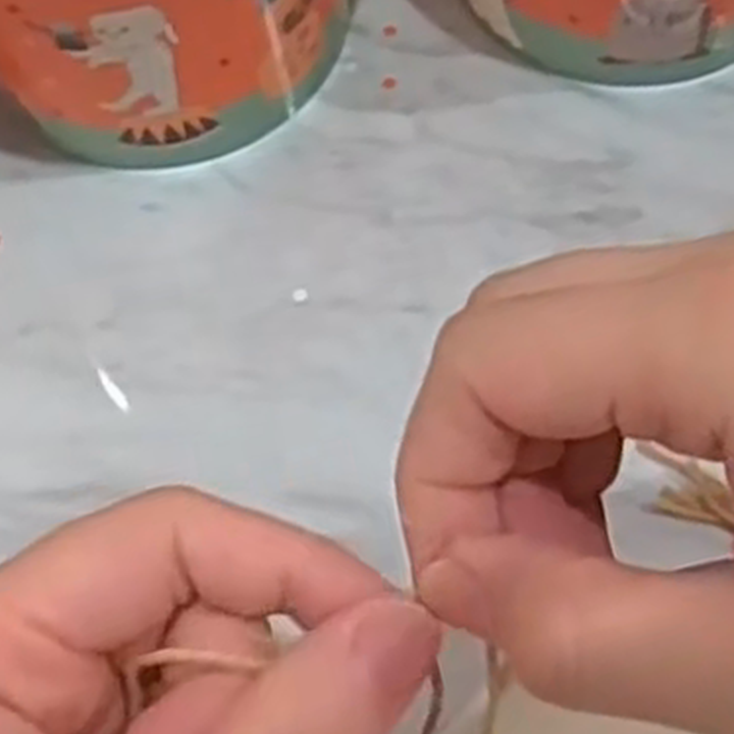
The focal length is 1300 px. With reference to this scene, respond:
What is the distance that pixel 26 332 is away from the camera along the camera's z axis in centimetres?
41.7

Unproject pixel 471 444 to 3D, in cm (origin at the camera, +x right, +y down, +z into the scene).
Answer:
(1.6, 1.2, 20.4)

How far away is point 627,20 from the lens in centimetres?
39.8

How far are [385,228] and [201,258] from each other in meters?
0.060

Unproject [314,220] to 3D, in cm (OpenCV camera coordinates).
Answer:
(-1.7, -4.8, 42.7)

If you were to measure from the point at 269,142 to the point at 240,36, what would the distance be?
2.31 inches

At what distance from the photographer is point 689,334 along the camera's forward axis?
6.86 inches

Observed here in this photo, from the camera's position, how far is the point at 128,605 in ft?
0.706

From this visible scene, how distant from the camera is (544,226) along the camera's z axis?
41.7 cm

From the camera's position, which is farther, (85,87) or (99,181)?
(99,181)

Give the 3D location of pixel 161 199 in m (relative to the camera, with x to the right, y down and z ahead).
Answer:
(-0.068, -0.056, 0.432)

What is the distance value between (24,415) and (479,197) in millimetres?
159

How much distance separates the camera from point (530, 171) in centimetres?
42.4

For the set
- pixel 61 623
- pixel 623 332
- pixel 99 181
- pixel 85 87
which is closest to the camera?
pixel 623 332

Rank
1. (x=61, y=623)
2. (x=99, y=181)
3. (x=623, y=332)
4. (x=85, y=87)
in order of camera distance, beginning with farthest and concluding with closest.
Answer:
(x=99, y=181) → (x=85, y=87) → (x=61, y=623) → (x=623, y=332)

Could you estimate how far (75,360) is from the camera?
411mm

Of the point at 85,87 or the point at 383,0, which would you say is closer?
the point at 85,87

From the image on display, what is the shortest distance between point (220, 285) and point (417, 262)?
0.063 meters

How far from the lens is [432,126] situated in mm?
438

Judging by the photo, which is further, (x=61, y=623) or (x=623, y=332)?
(x=61, y=623)

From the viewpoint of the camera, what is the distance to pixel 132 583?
215mm

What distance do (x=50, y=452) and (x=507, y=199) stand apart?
6.42 inches

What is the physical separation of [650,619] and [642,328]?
3.9 centimetres
